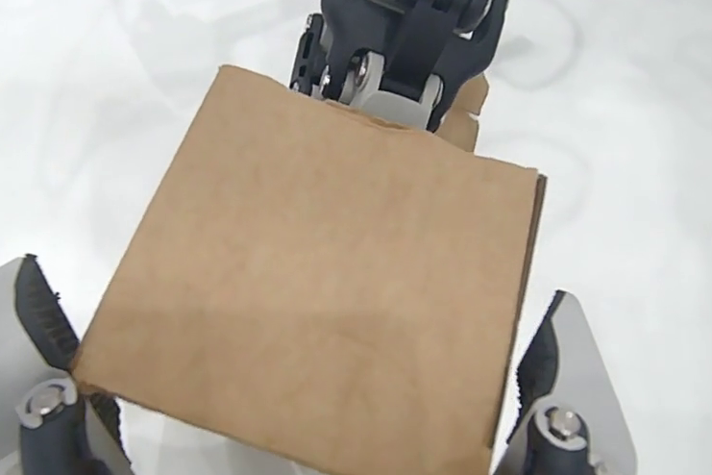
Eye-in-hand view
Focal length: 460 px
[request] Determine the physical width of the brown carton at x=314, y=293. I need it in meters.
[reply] Just about 0.079 meters.
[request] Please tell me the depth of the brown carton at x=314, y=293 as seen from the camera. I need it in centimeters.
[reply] The depth is 9.0 centimeters.
